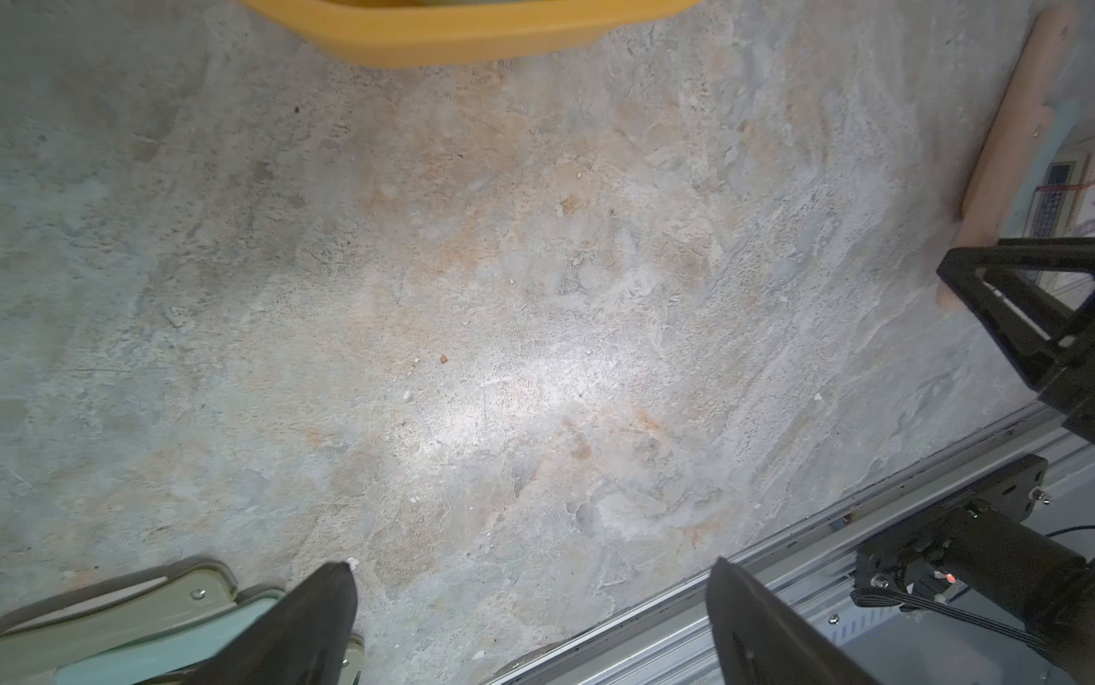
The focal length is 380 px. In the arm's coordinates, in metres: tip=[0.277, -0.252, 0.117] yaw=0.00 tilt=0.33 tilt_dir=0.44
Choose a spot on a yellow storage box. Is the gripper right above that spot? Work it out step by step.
Yellow storage box: at (370, 32)
Going straight down, the gripper lands at: (473, 397)
Error right in the picture ≈ -0.025 m
Error up in the picture ≈ 0.115 m
Picture right, in the arm's axes = (cos(yaw), sin(yaw)) = (cos(0.00), sin(0.00)) = (1.000, 0.000)
Picture up, in the arm's axes = (-sin(yaw), cos(yaw)) = (0.000, 1.000)
Move = error right × picture right + error up × picture up = -0.025 × (1.000, 0.000) + 0.115 × (0.000, 1.000) = (-0.025, 0.115) m
Target = tip + move = (0.277, -0.252) + (-0.025, 0.115) = (0.252, -0.137) m
Distance to move = √((-0.025)² + 0.115²) = 0.118 m
Lined up (within 0.02 m)? 0.118 ≥ 0.02, so no
